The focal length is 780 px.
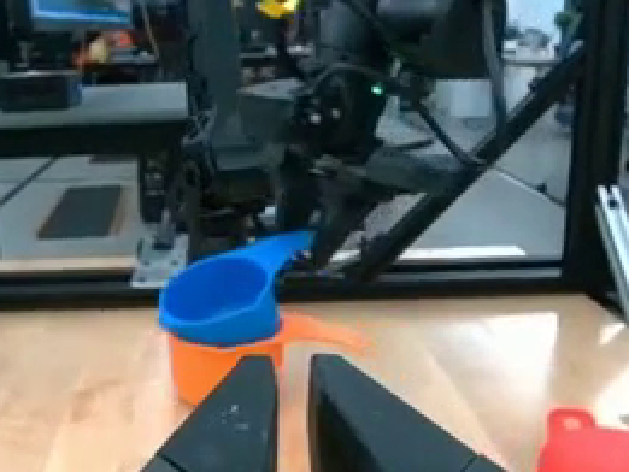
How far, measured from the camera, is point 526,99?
738 millimetres

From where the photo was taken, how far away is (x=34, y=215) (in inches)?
157.53

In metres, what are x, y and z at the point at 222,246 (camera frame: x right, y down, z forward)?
(-0.091, 0.011, 0.756)

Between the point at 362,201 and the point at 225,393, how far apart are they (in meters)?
0.462

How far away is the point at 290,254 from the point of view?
561mm

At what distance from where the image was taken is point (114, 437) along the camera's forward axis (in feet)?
1.630

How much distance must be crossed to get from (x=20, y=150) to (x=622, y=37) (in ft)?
2.609

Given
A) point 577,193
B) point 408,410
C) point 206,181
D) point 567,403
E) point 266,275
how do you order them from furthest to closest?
1. point 577,193
2. point 206,181
3. point 567,403
4. point 266,275
5. point 408,410

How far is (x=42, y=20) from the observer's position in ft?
3.621

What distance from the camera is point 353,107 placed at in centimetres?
53.4

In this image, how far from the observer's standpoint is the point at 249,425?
0.081 metres

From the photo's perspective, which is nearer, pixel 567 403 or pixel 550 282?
pixel 567 403

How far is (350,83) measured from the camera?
0.530m

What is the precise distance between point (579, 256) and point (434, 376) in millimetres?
262

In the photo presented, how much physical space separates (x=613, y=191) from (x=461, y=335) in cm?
21.6

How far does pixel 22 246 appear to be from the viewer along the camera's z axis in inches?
134.33

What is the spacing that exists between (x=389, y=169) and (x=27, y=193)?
4448mm

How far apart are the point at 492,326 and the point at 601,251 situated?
0.495 feet

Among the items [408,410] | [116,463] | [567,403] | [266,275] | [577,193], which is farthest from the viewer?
[577,193]

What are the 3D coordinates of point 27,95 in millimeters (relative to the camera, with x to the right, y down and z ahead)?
(-432, -212, 1140)

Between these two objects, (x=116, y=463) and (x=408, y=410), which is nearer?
(x=408, y=410)

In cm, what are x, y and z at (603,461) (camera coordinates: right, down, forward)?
(14.2, 11.2, 40.0)

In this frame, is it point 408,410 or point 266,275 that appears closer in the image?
point 408,410
